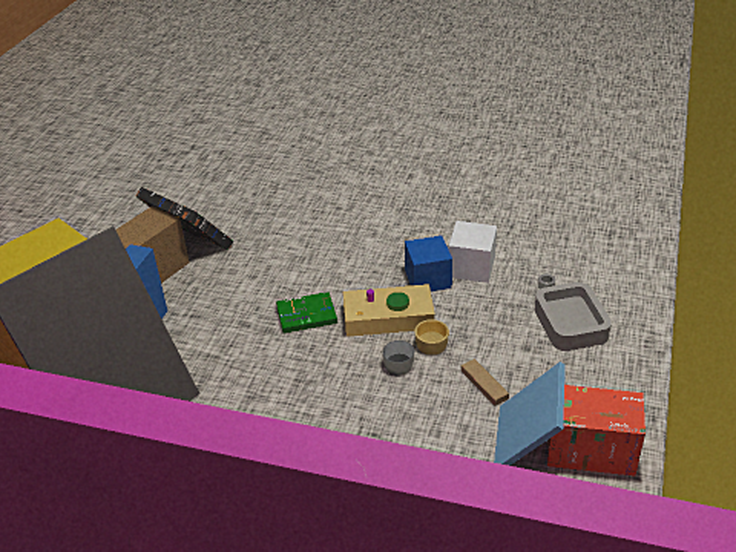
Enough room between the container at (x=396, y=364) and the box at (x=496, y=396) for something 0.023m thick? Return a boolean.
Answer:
True
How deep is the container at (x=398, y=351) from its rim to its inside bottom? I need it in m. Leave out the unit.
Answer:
0.018
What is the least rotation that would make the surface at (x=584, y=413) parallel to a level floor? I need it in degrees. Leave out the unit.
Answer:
0
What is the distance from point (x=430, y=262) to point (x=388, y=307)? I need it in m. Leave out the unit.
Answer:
0.073
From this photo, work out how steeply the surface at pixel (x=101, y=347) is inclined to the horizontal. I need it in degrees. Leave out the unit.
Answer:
62
